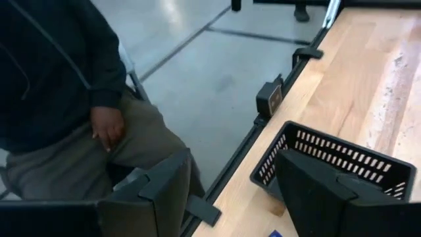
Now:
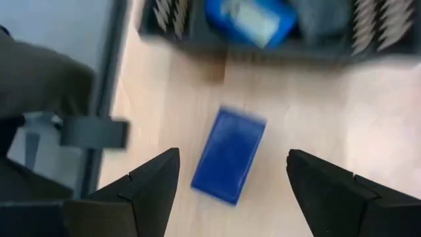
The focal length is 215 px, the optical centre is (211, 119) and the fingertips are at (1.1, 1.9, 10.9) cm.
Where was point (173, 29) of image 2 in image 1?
[264, 179]
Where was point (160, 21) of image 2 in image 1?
[260, 174]
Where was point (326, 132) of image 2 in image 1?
out of view
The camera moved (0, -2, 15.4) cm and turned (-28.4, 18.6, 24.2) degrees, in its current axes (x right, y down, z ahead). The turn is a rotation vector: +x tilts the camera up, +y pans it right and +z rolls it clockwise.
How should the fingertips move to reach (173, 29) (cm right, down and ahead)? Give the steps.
In image 1: (264, 179)
Lens distortion: small
Without the rotation = (264, 179) rotated by (28.4, -18.6, -24.2) degrees = (191, 60)
Parallax in y = 60 - 29 = 31 px
Pixels from centre = 60 - 119 = -59 px
Depth = (focal length * move down - pixels from centre * move ahead) / parallax = (215 * (-2) - (-59) * 15.4) / 31 = (-430 - (-908.6)) / 31 = 478.6 / 31 = 15.4 cm
Right of the camera = (x - centre x) * depth / focal length = (173 - 211) * 15.4 / 215 = -2.7 cm
Down from the camera = (y - centre y) * depth / focal length = (29 - 119) * 15.4 / 215 = -6.4 cm
From the fingertips = (right, down, depth) - fingertips = (-2.7, -6.4, 15.4) - (1.1, 1.9, 10.9) = (-3.8, -8.3, 4.5) cm
Between the fingers? no
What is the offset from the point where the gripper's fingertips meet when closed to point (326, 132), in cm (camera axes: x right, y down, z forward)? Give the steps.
In image 1: out of view, so can't triangulate
Estimated depth ~ 15.3 cm
Right of the camera = (x - centre x) * depth / focal length = (326 - 211) * 15.3 / 215 = 8.2 cm
Down from the camera = (y - centre y) * depth / focal length = (132 - 119) * 15.3 / 215 = 0.9 cm
From the fingertips = (right, down, depth) - fingertips = (8.2, 0.9, 15.3) - (1.1, 1.9, 10.9) = (7.1, -1.0, 4.4) cm
Between the fingers? no
